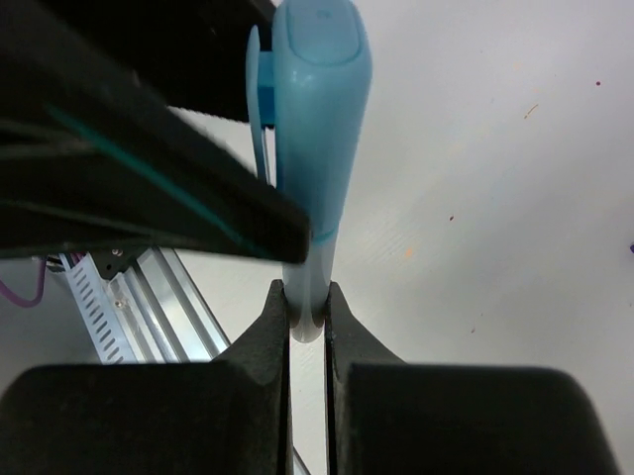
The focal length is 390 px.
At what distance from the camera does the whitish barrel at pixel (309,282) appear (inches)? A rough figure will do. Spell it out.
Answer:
four inches
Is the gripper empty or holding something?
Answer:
The gripper is holding a pen-like object.
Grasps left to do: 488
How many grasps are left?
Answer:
There are 488 grasps left to do.
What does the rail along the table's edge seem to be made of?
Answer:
The rail seems to be made of metal.
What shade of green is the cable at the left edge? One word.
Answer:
Purple
